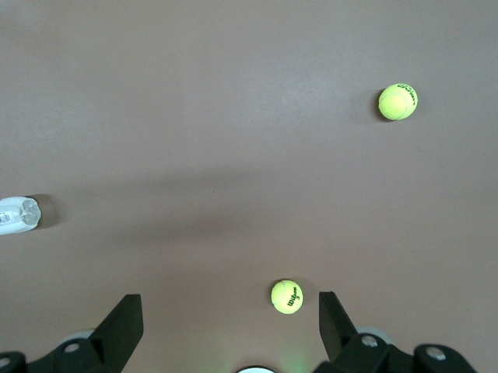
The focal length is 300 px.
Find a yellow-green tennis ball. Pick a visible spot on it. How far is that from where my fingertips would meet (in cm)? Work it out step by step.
Where the fingertips would meet: at (231, 297), depth ~ 16.4 cm
Yellow-green tennis ball: at (398, 100), depth ~ 55.0 cm
Ahead = object depth - fingertip depth = 55.0 - 16.4 = 38.6 cm
Right of the fingertips ~ 28.3 cm
Down from the fingertips ~ -22.0 cm
Distance = sqrt(ahead**2 + right**2 + down**2) = sqrt(38.6**2 + 28.3**2 + (-22.0)**2) = 52.7 cm
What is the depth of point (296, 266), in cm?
67.6
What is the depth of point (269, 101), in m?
0.60
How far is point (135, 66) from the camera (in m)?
0.59
